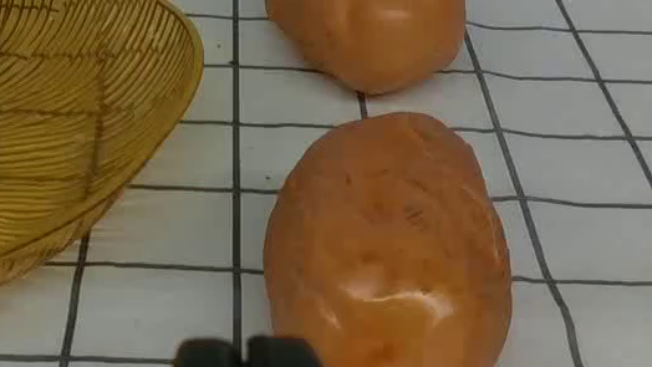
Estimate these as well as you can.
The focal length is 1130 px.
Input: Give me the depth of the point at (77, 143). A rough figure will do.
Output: It's roughly 39 centimetres from the lens.
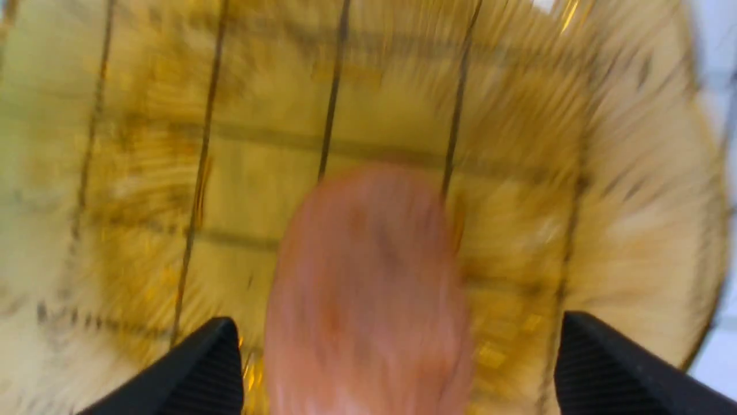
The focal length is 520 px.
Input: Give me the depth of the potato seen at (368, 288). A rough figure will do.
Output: It's roughly 19 centimetres from the lens.
